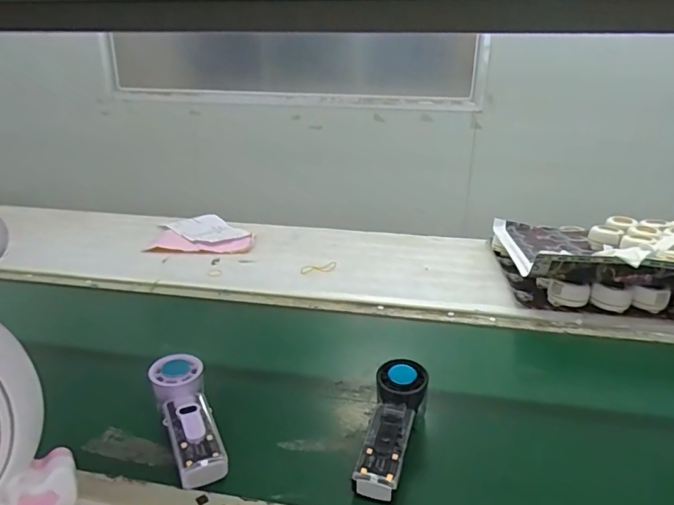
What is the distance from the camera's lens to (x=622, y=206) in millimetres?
1886

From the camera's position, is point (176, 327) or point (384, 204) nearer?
point (176, 327)

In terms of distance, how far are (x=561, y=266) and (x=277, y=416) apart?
51.1 centimetres

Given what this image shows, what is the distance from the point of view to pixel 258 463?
2.276ft

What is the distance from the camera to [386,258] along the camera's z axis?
107.9 cm

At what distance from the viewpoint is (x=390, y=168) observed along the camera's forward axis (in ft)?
7.376

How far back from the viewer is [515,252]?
0.989 m

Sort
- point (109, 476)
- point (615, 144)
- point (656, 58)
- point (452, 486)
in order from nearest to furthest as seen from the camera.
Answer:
1. point (109, 476)
2. point (452, 486)
3. point (656, 58)
4. point (615, 144)

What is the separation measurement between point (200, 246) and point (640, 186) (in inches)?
63.41

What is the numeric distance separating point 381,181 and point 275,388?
1664 millimetres

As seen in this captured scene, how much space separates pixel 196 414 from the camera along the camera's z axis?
1.694 feet

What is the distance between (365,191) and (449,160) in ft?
1.337

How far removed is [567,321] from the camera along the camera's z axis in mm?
809

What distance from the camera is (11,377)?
40.4 centimetres

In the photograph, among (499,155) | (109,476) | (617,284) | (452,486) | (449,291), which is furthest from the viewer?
(499,155)

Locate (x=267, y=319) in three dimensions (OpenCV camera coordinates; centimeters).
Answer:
(-12.3, 12.0, 87.4)

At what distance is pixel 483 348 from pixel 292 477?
0.355 m

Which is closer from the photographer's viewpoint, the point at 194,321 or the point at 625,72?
the point at 194,321

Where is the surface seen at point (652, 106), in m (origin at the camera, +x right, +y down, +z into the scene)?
(1.095, -0.506, 1.712)

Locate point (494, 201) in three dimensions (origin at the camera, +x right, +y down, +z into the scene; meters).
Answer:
(0.676, -0.218, 2.111)

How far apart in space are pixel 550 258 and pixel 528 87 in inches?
53.42

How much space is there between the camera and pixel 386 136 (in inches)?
86.71

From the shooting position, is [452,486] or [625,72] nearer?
[452,486]
